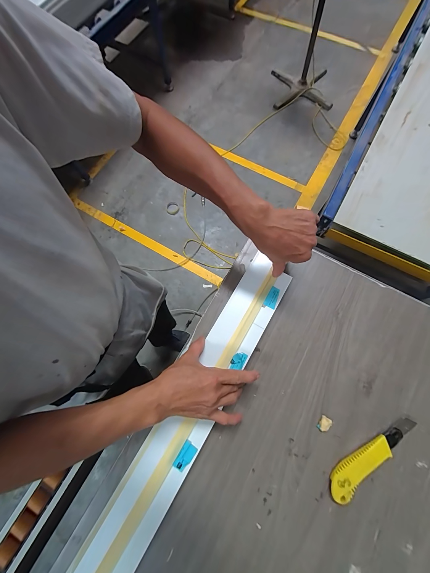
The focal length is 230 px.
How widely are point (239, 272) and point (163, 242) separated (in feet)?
3.727

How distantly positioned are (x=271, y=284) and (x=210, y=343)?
0.158 metres

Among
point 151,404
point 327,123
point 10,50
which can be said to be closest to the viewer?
point 10,50

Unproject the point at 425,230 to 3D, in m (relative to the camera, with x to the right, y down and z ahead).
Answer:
(0.718, -0.193, 0.776)

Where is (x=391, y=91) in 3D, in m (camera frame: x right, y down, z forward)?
(0.789, -0.872, 1.010)

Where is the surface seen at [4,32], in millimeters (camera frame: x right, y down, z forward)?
(-157, -189, 171)

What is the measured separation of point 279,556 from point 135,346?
411 mm

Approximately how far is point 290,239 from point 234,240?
1.196 meters

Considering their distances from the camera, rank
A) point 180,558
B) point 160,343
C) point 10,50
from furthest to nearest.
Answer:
point 160,343, point 180,558, point 10,50

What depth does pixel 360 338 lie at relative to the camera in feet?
1.407

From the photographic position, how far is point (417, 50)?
105.9 cm

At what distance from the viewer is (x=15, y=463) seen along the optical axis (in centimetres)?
26.6

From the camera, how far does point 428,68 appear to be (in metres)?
0.990

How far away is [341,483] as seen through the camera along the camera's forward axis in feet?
1.161

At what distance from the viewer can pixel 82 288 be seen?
0.913ft

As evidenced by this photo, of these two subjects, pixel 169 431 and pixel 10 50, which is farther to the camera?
pixel 169 431

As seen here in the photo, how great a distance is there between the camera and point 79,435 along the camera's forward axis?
0.949 ft

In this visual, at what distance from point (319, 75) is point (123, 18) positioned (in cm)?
147.7

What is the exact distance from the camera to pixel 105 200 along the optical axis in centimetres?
158.7

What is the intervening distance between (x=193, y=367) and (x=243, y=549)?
0.920 feet

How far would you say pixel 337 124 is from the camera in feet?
5.565

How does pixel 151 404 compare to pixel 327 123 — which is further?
pixel 327 123

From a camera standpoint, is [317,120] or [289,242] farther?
[317,120]
